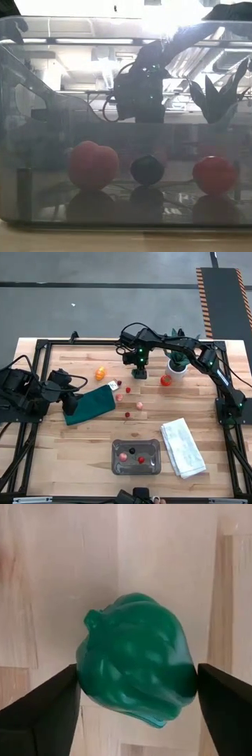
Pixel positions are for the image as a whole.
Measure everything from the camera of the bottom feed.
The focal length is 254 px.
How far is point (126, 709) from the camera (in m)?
0.094
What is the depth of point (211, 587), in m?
0.117
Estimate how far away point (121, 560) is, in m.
0.120
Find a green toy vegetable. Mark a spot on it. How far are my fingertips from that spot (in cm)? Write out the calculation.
Where the fingertips would meet: at (142, 674), depth: about 10.9 cm
Green toy vegetable: at (135, 659), depth: about 8.8 cm
Forward = object depth - fingertip depth = 8.8 - 10.9 = -2.1 cm
Right of the fingertips: about -0.5 cm
Down from the fingertips: about -0.9 cm
Distance = sqrt(forward^2 + right^2 + down^2) = sqrt((-2.1)^2 + (-0.5)^2 + (-0.9)^2) = 2.3 cm
